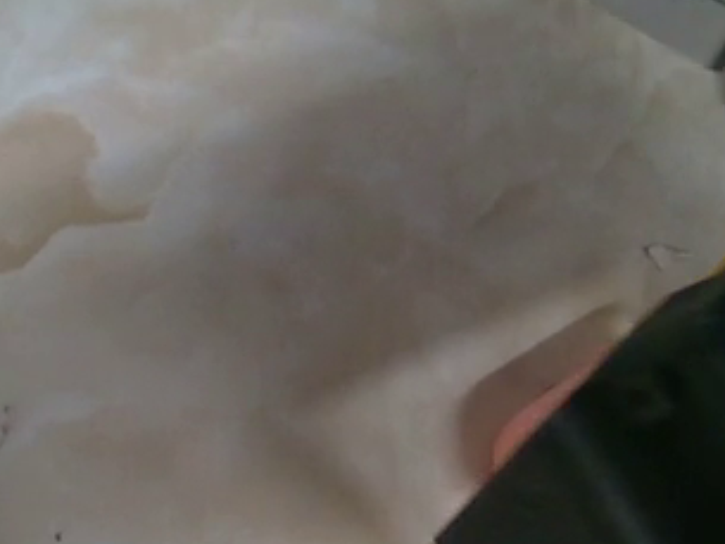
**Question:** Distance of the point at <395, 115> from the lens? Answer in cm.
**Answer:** 22

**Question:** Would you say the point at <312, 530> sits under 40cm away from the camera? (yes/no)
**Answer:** yes

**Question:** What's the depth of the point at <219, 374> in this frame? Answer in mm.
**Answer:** 179

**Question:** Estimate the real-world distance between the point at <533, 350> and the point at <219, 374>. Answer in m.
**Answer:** 0.08

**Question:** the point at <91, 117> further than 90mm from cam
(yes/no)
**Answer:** yes

